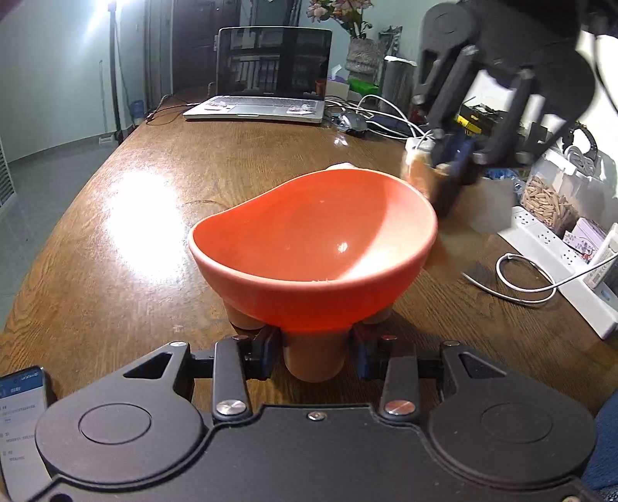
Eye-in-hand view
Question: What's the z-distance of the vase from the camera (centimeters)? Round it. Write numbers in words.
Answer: Eighty-three centimetres

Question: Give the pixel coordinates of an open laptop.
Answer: (x=270, y=69)

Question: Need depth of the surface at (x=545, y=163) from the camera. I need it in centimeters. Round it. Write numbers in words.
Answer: Thirty-one centimetres

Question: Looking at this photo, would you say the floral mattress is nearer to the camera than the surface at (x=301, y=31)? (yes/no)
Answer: Can't see any floral mattress

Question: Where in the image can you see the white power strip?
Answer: (x=556, y=247)

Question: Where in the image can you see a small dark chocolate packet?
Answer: No small dark chocolate packet in this image

